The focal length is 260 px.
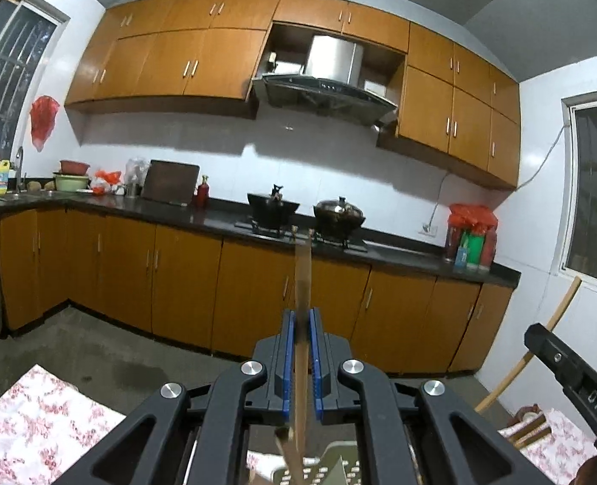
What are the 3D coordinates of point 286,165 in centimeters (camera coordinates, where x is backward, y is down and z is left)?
(-173.0, -52.4, 8.3)

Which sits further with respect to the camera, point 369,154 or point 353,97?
point 369,154

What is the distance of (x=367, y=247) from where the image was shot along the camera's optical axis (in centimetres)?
152.6

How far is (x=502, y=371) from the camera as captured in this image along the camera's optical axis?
1.23 metres

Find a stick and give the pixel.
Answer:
(303, 271)

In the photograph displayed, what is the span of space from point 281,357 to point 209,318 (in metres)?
1.34

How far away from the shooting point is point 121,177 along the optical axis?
165.5 cm

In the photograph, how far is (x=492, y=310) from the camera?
4.463 feet

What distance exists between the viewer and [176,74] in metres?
1.25

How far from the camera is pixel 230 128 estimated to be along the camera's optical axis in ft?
5.50

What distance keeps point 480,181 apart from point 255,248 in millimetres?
1788

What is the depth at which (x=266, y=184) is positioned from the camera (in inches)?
68.55

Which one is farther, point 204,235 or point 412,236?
point 412,236

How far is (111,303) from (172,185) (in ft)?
2.92

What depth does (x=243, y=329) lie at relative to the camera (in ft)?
4.30

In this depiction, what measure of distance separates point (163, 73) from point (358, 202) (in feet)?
5.24

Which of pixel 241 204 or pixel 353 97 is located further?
pixel 241 204

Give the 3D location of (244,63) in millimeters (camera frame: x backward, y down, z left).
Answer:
(-1260, -1056, 318)
